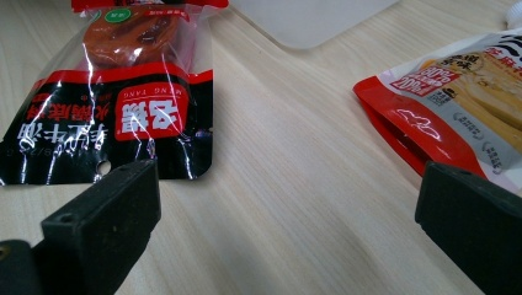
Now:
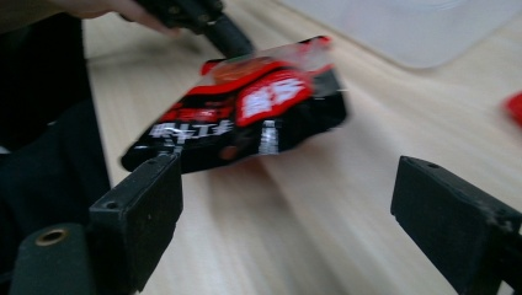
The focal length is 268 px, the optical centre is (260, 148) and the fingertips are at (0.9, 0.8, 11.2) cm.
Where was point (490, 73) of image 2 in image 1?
[351, 60]
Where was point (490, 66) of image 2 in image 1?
[351, 55]
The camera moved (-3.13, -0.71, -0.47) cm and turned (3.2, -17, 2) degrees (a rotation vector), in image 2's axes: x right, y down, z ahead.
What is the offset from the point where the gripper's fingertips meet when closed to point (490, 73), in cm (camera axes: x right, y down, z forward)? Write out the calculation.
Match in image 1: (351, 60)
Lens distortion: small
Corrected for the turn = (351, 60) rotated by (-3.2, 17, -2) degrees = (446, 59)
Shift in x = 446 - 490 = -44 px
Pixels from centre = 446 - 260 = 186 px
Depth = (focal length * move right - pixels from centre * move ahead) / shift = (268 * (-3.13) - 186 * (-0.47)) / (-44) = (-838.84 - (-87.42)) / (-44) = -751.42 / (-44) = 17.1 cm
Right of the camera ≈ 14.9 cm
Down from the camera ≈ -4.9 cm
Offset = (right, down, depth) - fingertips = (14.9, -4.9, 17.1) - (0.9, 0.8, 11.2) = (14.0, -5.7, 5.9) cm
Is that point where the fingertips would close? no
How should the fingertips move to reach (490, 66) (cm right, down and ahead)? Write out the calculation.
Match in image 1: (351, 55)
Lens distortion: small
Corrected for the turn = (351, 55) rotated by (-3.2, 17, -2) degrees = (446, 53)
Shift in x = 446 - 490 = -44 px
Pixels from centre = 446 - 260 = 186 px
Depth = (focal length * move right - pixels from centre * move ahead) / shift = (268 * (-3.13) - 186 * (-0.47)) / (-44) = (-838.84 - (-87.42)) / (-44) = -751.42 / (-44) = 17.1 cm
Right of the camera ≈ 14.9 cm
Down from the camera ≈ -5.3 cm
Offset = (right, down, depth) - fingertips = (14.9, -5.3, 17.1) - (0.9, 0.8, 11.2) = (14.0, -6.1, 5.9) cm
Is that point where the fingertips would close? no
